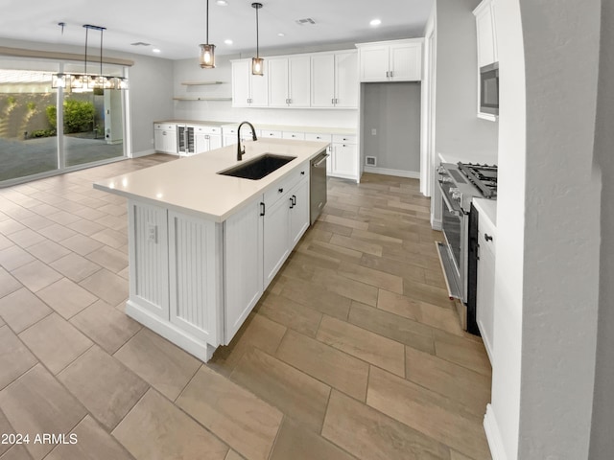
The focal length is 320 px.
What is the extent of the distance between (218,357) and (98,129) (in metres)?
7.53

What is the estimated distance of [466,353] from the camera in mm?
1874

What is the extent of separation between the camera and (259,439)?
1.38 metres

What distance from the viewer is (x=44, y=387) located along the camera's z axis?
162cm

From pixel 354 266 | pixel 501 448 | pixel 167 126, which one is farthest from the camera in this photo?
pixel 167 126

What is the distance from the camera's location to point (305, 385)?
1.66 meters

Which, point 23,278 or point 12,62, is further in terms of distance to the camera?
point 12,62

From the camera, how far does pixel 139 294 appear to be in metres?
2.08

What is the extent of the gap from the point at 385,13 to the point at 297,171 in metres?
2.96

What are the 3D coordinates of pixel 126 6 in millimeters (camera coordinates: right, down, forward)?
(-2239, -2773, 4008)

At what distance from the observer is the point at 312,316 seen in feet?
7.28

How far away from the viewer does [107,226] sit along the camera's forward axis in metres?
3.82

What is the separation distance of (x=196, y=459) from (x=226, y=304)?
0.71 meters

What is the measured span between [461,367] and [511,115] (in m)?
1.35

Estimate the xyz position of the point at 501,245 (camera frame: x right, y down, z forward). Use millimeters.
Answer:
(743, 61, 1237)

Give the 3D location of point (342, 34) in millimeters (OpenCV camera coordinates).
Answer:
(590, -3291, 5457)

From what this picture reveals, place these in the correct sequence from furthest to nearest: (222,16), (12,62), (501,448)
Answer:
(12,62) > (222,16) > (501,448)

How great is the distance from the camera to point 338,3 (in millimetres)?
3912

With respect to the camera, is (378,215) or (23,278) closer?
(23,278)

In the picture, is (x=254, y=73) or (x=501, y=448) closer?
(x=501, y=448)

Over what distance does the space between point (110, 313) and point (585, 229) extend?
8.39 feet

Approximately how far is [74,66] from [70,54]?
0.39 metres

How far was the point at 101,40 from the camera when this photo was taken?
5.88 m
